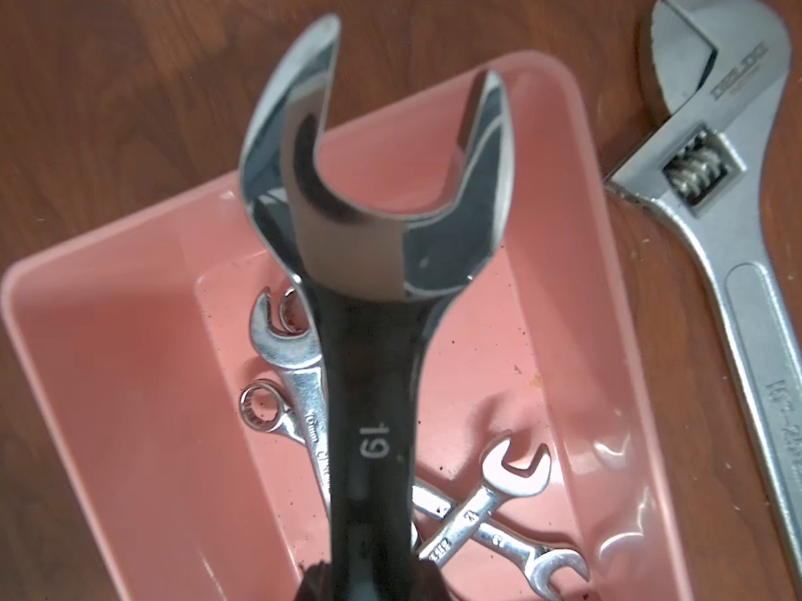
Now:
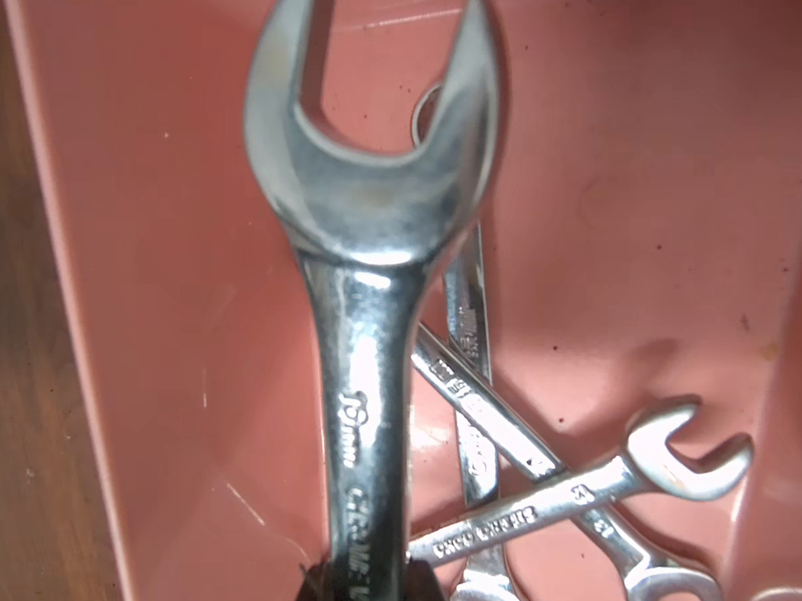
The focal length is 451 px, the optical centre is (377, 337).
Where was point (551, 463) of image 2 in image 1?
[448, 504]
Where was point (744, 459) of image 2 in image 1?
[547, 458]
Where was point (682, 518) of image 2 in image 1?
[541, 514]
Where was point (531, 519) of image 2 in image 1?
[448, 548]
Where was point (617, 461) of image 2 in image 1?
[482, 486]
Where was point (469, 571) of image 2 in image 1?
out of view
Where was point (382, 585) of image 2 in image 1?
moved
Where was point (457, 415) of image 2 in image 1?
hidden
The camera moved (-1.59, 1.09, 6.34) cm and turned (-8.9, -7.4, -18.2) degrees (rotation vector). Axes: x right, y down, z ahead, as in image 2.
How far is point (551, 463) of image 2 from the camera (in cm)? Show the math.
In image 1: (448, 504)
Lens distortion: small, but non-square pixels can throw off triangulation
Estimated depth ≈ 14.2 cm
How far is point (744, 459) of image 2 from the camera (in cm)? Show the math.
In image 1: (547, 458)
Lens distortion: small, but non-square pixels can throw off triangulation
Estimated depth ≈ 12.4 cm
